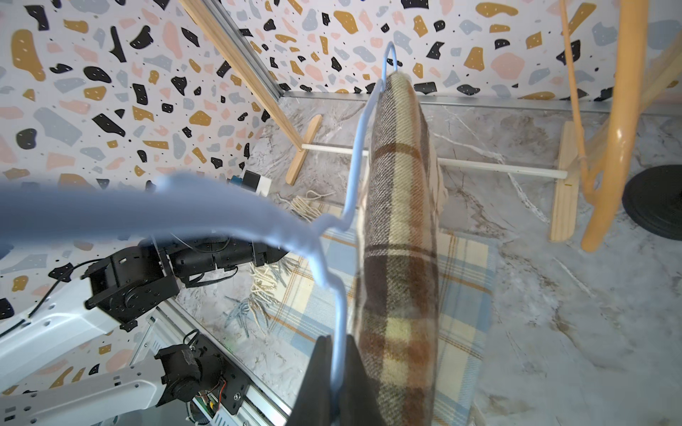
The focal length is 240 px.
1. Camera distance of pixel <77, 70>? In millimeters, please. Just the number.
489
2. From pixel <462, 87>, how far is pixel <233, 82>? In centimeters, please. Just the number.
66.1
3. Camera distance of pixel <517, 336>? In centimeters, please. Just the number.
37.8
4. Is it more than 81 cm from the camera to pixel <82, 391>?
no
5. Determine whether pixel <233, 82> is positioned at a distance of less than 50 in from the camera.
yes
